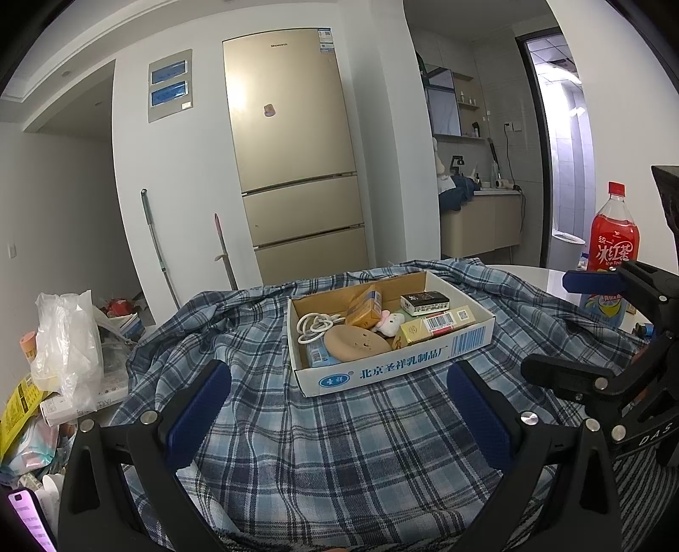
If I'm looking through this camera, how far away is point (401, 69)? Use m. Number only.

1.01

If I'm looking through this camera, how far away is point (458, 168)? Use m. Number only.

1.70

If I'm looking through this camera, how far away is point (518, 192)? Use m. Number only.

1.43

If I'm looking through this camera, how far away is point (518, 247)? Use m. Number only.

1.81

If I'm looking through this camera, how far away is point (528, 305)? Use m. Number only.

0.32

